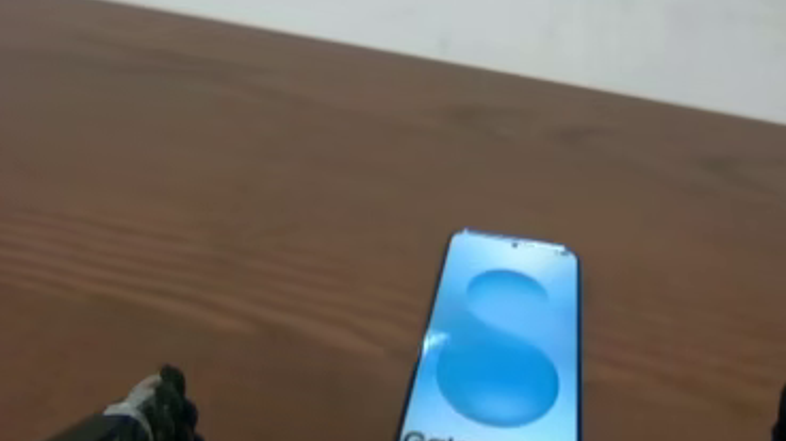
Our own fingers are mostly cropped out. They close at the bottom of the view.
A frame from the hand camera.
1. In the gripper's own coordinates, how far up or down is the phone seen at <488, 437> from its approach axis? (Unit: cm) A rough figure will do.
14 centimeters down
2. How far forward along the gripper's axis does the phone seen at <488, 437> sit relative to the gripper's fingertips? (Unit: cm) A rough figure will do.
14 centimeters
